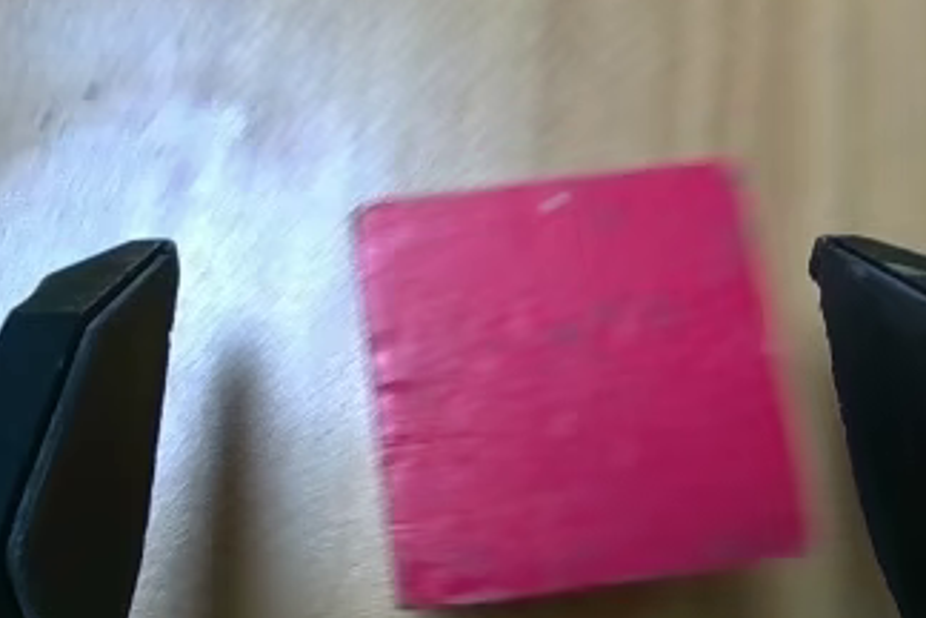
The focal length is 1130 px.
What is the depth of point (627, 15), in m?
0.157
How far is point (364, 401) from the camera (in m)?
0.143
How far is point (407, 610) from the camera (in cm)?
13.5
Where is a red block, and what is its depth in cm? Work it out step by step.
Location: (584, 381)
Edges: (555, 177), (605, 583)
Apparent size = √((605 - 555)² + (583 - 177)²) = 409 px
True size ≈ 3.8 cm
Distance = focal length × true size / apparent size = 1130 × 3.8 / 409 = 10.5 cm
